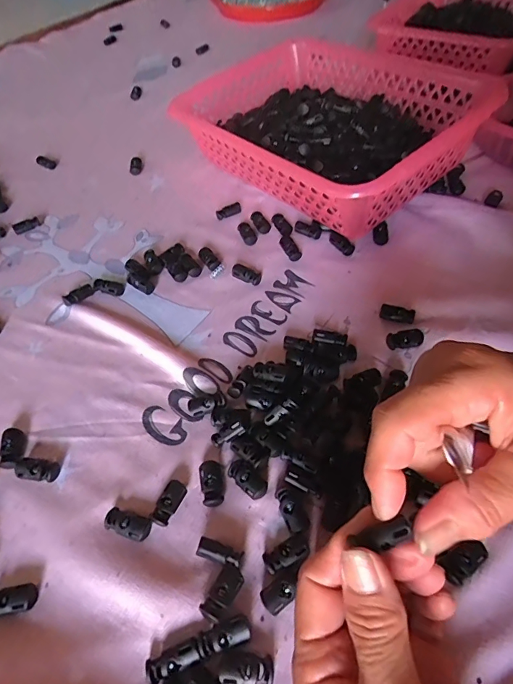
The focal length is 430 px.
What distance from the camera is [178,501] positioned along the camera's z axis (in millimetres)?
274

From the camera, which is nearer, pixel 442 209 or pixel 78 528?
pixel 78 528

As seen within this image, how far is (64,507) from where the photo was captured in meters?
0.28

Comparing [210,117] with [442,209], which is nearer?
[442,209]

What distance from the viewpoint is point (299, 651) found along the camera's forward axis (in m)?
0.18

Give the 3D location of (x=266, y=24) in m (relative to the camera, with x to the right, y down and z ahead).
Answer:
(0.019, -0.617, 0.847)

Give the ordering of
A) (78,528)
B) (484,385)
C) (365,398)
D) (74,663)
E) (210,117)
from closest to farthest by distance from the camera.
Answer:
(484,385), (74,663), (78,528), (365,398), (210,117)

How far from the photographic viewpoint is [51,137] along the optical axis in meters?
0.60

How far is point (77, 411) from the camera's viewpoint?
1.074 ft

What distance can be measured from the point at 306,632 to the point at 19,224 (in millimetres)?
466

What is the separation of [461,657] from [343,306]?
24.8 centimetres

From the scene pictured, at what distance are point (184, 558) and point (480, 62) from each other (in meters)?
0.66

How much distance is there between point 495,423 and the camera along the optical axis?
0.18 meters

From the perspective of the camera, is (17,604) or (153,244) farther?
(153,244)

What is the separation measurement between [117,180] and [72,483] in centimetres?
37.1

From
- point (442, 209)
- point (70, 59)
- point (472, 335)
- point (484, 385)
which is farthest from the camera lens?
point (70, 59)

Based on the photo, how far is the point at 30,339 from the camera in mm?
374

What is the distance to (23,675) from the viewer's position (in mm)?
219

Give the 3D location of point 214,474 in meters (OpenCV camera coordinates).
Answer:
(-0.028, 0.087, 0.282)

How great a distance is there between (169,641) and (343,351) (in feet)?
0.72

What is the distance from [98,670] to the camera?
0.729 feet

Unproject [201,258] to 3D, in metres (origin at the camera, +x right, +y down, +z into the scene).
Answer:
(-0.053, -0.081, 0.419)

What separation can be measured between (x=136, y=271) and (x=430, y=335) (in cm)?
26.8
